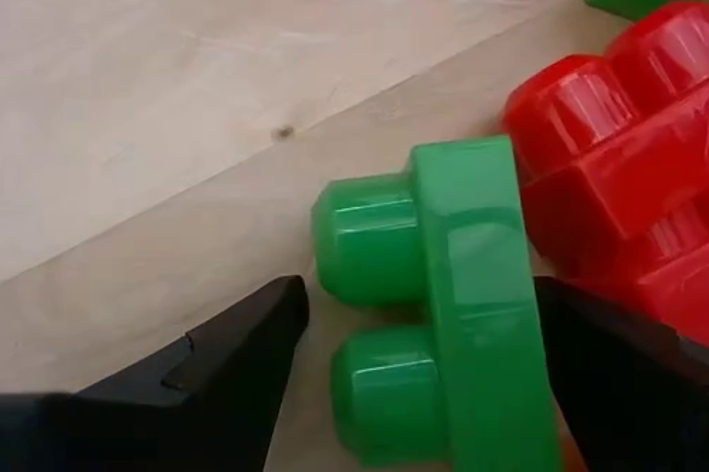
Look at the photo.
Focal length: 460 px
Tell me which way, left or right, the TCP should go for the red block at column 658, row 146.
Right
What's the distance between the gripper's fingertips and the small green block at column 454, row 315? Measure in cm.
3.6 cm
